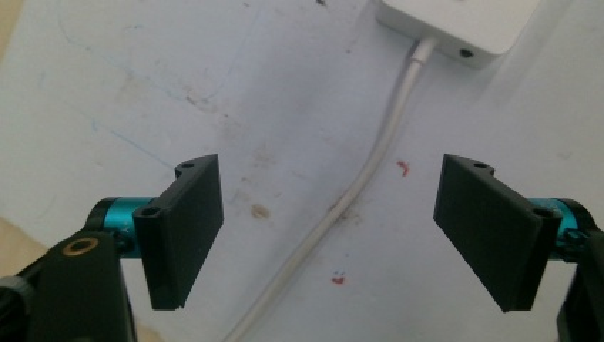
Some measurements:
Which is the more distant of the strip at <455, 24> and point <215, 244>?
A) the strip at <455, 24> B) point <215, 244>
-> B)
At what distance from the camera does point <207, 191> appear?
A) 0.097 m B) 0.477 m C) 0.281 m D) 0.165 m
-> A)
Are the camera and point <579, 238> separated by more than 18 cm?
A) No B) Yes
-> A)
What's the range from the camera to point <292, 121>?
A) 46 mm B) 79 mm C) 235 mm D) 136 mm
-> C)
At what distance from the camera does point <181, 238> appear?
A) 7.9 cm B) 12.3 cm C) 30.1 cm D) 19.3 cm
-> A)
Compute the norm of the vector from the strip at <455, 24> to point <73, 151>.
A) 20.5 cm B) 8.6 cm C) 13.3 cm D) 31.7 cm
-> D)
